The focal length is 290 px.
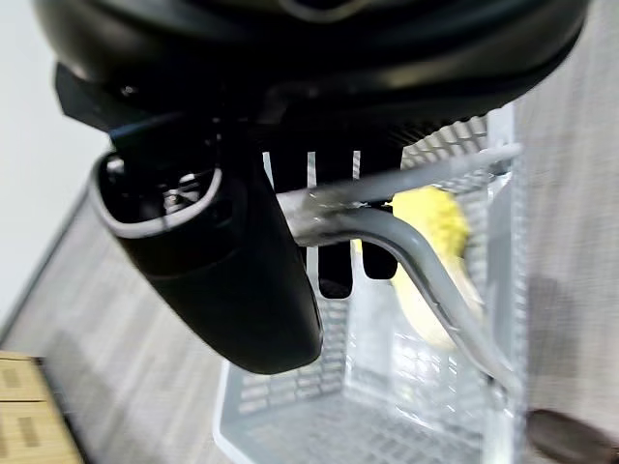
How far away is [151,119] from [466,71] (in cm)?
5.6

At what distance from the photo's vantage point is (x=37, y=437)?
1.064m

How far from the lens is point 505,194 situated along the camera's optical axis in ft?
0.792

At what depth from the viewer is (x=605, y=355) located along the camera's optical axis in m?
0.451

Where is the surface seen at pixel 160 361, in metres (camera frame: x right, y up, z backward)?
(-0.573, -0.461, -1.124)

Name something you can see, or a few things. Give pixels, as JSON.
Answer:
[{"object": "yellow cabbage", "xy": [432, 218]}]

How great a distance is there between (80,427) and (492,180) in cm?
174.8

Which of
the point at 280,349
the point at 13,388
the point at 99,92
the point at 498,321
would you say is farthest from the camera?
the point at 13,388

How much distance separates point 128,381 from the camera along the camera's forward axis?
1.191 metres

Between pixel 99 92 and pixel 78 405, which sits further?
pixel 78 405

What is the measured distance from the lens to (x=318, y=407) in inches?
13.67

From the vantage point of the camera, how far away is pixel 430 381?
371 mm

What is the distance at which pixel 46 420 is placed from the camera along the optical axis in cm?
120.0

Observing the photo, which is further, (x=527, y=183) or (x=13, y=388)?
(x=13, y=388)

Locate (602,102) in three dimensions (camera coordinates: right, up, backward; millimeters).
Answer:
(602, 285, -584)

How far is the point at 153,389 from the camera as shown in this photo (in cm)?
107.2

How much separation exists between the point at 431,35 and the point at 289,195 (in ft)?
0.215
